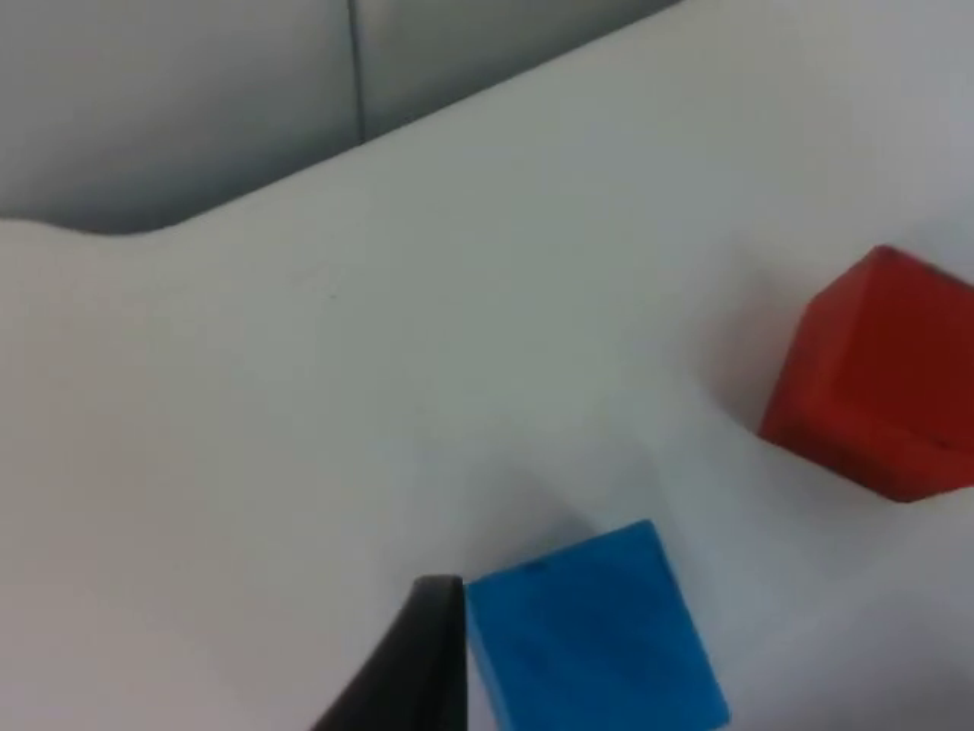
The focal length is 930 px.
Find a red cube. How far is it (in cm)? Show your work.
Pixel: (875, 373)
Opposite edges: (855, 482), (939, 269)
Apparent size = √((939 - 855)² + (482 - 269)²) = 229 px
Real size ≈ 6.6 cm
Depth = focal length · real size / apparent size = 930 · 6.6 / 229 = 26.8 cm
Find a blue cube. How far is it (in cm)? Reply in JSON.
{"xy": [592, 637], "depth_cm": 21.7}
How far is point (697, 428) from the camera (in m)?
0.29
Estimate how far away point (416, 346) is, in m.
0.28
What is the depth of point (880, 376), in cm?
24.6
